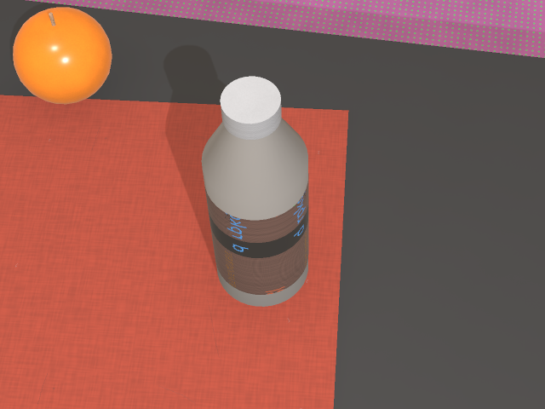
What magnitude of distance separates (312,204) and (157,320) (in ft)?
0.412

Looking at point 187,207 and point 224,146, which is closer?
point 224,146

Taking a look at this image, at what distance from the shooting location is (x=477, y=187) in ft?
2.251

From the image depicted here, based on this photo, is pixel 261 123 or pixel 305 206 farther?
pixel 305 206

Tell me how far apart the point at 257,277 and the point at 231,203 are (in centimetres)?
7.5

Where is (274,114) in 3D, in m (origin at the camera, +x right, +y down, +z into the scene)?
(0.001, -0.044, 0.515)

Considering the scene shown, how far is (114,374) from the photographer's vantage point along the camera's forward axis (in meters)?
0.618

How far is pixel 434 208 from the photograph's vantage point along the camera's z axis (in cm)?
67.8

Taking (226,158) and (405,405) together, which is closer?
(226,158)

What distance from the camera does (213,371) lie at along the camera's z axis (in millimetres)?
618

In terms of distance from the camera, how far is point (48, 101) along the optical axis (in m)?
0.717

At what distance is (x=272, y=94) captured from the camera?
20.53 inches

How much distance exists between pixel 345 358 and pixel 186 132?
19.6 centimetres

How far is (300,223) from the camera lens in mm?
585

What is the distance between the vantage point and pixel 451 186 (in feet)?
2.254

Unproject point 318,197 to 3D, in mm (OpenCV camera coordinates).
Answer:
(30, -5, 683)

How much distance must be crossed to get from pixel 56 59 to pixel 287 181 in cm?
21.9

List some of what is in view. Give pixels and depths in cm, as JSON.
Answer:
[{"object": "bottle", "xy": [257, 196], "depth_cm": 54.3}]
